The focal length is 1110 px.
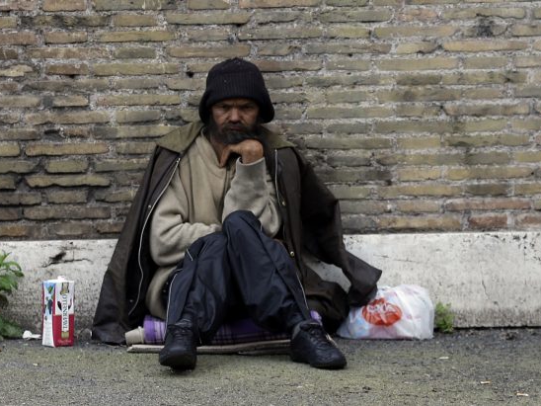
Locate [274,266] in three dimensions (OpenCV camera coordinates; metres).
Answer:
(0.02, 0.30, 5.32)

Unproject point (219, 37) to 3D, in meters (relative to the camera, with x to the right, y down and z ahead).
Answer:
(-0.28, -0.93, 6.21)

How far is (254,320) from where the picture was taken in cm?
537

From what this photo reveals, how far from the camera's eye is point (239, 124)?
19.5ft

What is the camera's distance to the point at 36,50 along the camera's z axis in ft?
20.3

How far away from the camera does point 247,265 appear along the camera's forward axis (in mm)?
5362

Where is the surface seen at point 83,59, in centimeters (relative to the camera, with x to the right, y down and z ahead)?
(-105, -80, 621)

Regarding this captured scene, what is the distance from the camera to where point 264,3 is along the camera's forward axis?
245 inches

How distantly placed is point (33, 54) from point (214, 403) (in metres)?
2.64

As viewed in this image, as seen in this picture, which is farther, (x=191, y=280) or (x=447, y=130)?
(x=447, y=130)

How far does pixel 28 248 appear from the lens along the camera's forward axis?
6177 millimetres

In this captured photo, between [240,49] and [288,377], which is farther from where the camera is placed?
[240,49]

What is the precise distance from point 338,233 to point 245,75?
3.31 ft

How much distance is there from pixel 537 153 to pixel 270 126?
1517 mm

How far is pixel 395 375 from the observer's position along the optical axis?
199 inches

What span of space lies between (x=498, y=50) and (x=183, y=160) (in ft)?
6.17

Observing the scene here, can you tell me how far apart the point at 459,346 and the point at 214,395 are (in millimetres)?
1804

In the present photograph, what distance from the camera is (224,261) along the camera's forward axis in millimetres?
5411

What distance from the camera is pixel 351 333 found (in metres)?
6.09

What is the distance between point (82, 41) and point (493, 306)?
275 centimetres

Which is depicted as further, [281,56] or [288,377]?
[281,56]
